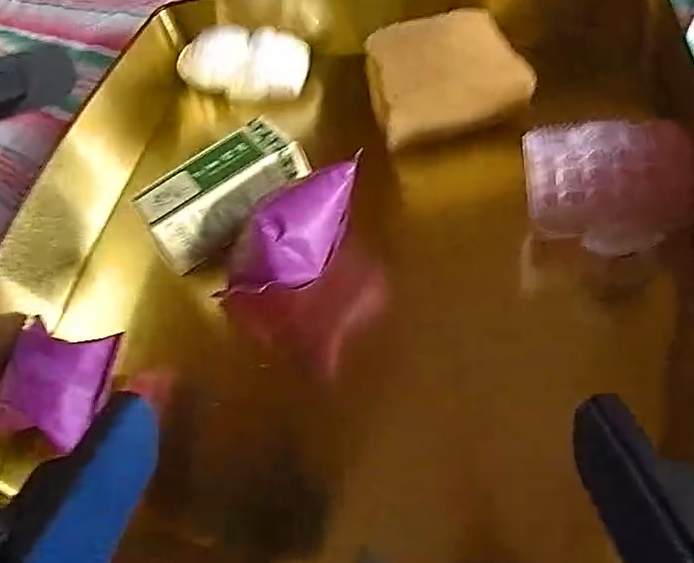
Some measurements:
3D distance between the gold tray near (466, 379) and the yellow sponge cake near (446, 78):
13 cm.
the yellow sponge cake near (446, 78) depth:
25 cm.
the green-white box near (219, 193) depth value:
24 cm.
estimated depth of pixel (562, 150):
21 cm.
the gold tray near (466, 379) depth from viewpoint:
21 cm.
pixel (640, 138) depth value:
20 cm.
direct distance the green-white box near (219, 193)–the pink textured pack near (606, 166):
15 cm.
depth reading for pixel (69, 276):
27 cm.
